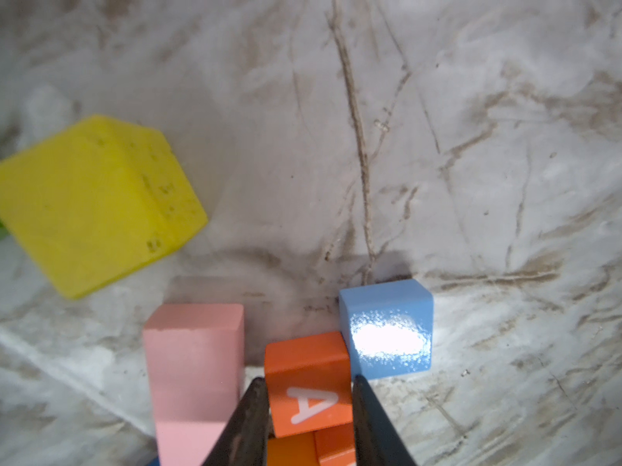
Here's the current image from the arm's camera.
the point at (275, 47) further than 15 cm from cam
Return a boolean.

False

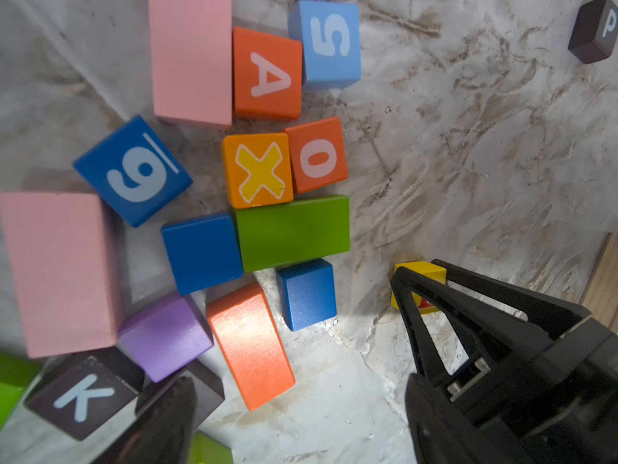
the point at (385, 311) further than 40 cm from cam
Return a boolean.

False

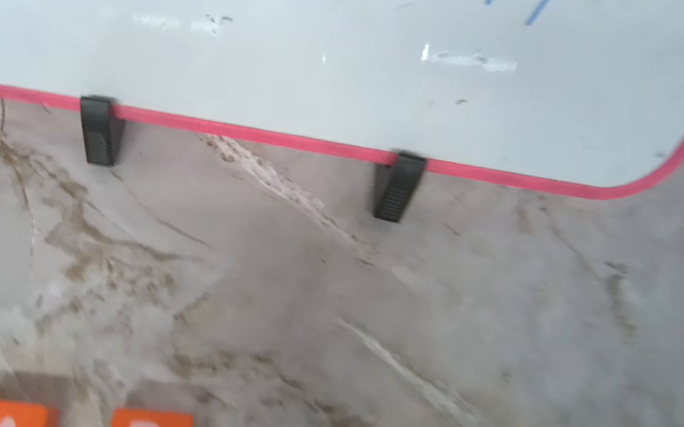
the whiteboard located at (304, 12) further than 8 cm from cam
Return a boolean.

True

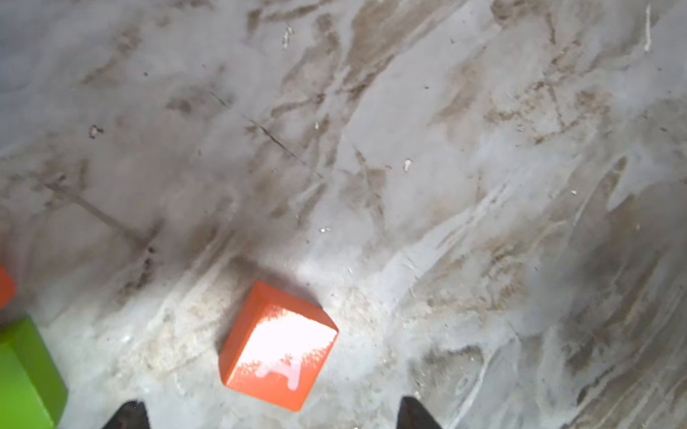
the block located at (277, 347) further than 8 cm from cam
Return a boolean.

True

